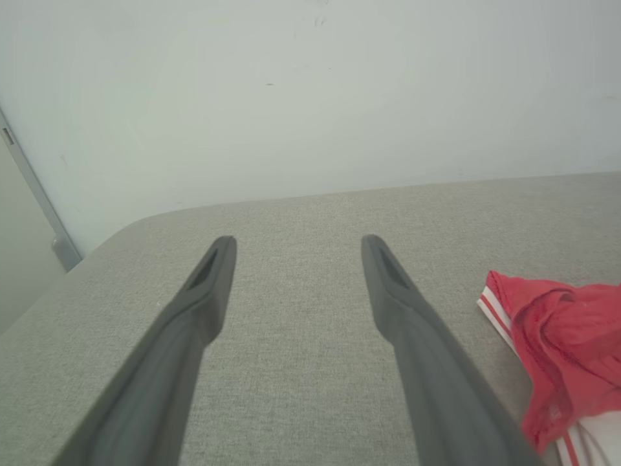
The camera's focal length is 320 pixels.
Quick one: the point at column 388, row 48 or the garment at column 609, row 336, which is farther out from the camera? Tell me briefly.
My answer is the point at column 388, row 48.
Nearer to camera: the point at column 605, row 165, or the point at column 515, row 395? Tell me briefly.
The point at column 515, row 395, I think.
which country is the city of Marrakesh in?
Morocco
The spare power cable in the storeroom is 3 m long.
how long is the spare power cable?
3 m
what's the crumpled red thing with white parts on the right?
a bunched-up piece of cloth
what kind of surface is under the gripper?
grey, finely textured flat surface
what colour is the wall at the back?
The back wall is white.
